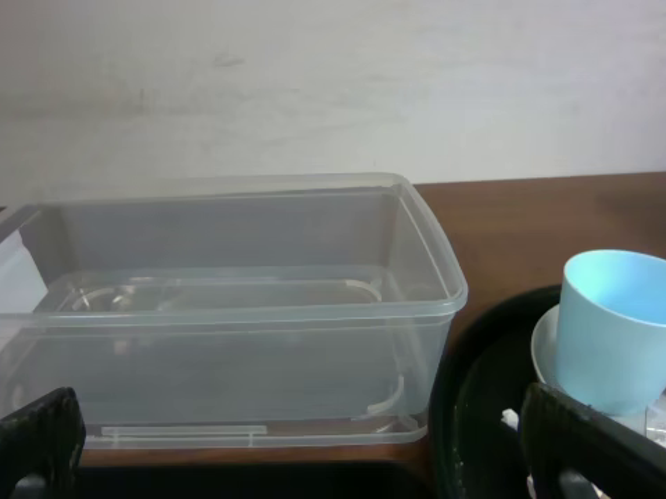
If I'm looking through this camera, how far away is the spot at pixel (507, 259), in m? 0.476 m
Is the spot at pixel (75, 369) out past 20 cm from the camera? yes
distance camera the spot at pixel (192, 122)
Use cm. 56.4 cm
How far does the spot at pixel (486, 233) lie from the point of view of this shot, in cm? 52.2 cm
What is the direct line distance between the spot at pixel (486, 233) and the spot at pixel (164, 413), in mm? 393 mm
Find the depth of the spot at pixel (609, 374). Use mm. 275 mm
